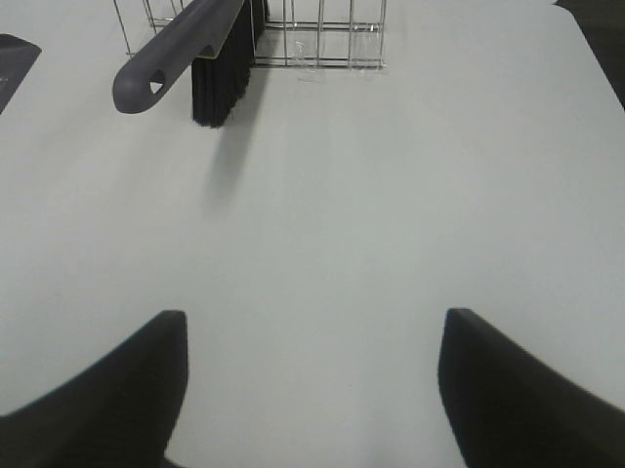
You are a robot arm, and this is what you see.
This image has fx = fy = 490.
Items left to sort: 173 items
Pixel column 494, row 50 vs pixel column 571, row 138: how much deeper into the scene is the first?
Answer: ~9.6 cm
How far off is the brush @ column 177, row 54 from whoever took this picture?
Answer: ~35.8 cm
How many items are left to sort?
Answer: 173 items
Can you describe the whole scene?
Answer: A plain, pale surface fills most of the view, with two dark gripper fingers reaching in from the bottom corners. At the top are a dark-handled brush with black bristles and a metal wire rack. Part of another dark grey object shows at the left edge.
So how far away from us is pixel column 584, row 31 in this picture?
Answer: ~65.8 cm
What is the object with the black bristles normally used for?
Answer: Sweeping up dust and crumbs
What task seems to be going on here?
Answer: Possibly tidying or picking up cleaning tools
